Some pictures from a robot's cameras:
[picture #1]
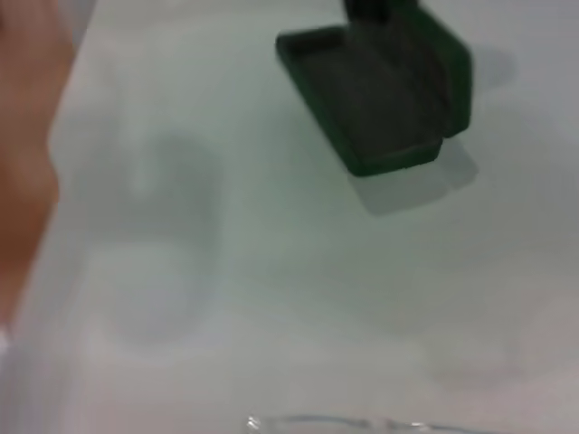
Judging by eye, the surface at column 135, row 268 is 39.4 cm from the camera.
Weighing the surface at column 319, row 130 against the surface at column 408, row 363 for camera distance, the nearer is the surface at column 408, row 363.
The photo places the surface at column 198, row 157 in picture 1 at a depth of 45.0 cm.
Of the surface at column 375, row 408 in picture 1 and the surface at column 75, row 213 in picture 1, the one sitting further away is the surface at column 75, row 213 in picture 1.
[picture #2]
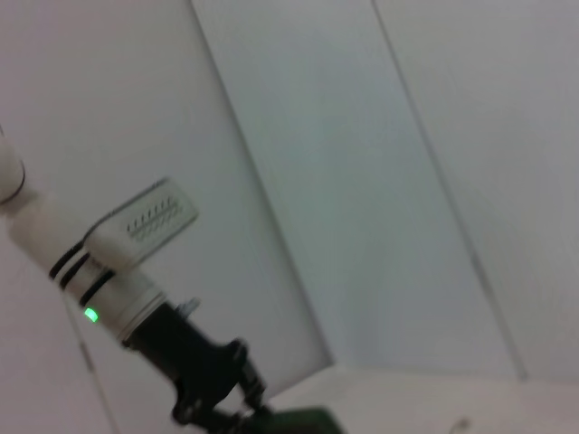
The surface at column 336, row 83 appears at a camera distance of 76.7 cm.
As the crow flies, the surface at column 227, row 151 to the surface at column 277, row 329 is 34.0 cm.
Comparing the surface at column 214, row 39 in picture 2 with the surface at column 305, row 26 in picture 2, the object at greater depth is the surface at column 214, row 39 in picture 2.
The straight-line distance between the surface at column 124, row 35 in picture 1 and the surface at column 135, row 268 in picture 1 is 26.5 cm.
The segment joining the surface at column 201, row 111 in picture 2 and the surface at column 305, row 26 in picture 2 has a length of 29.5 cm.
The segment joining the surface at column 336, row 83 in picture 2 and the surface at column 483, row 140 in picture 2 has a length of 25.3 cm.
